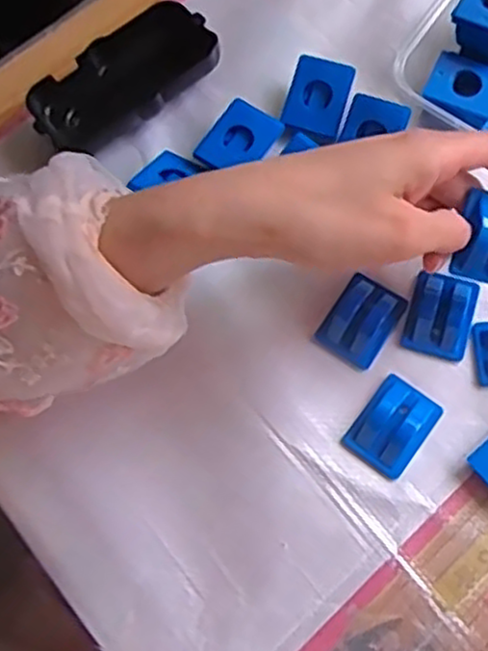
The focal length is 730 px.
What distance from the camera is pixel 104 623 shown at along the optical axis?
368 millimetres

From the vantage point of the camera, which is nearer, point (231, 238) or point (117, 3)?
point (231, 238)

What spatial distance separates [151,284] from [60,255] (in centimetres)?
4.7

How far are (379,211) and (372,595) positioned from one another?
0.18 meters

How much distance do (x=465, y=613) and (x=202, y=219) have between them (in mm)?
220

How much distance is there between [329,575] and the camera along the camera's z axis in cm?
35.6

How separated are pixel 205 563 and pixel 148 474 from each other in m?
0.05

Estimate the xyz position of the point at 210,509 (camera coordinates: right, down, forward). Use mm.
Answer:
(-15, 90, 368)

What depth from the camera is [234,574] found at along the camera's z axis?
36.1 cm

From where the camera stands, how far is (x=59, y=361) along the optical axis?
0.32 m

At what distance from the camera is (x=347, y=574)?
355 mm

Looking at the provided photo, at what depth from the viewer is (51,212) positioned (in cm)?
29.3

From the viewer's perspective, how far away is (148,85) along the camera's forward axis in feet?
1.45

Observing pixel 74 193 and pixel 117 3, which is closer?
pixel 74 193

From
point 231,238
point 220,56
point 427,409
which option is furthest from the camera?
point 220,56

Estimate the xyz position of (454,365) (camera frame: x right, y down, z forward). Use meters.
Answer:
(0.111, 0.021, 0.375)

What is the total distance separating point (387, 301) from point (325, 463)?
91mm

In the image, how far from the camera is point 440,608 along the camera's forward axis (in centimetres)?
34.2

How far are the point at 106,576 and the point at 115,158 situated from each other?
227 millimetres

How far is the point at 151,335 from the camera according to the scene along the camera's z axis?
1.042ft

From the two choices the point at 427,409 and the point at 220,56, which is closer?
the point at 427,409

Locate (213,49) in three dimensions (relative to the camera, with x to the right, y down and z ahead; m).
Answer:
(-0.017, -0.160, 0.423)

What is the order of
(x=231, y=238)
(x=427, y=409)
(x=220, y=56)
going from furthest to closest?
(x=220, y=56)
(x=427, y=409)
(x=231, y=238)
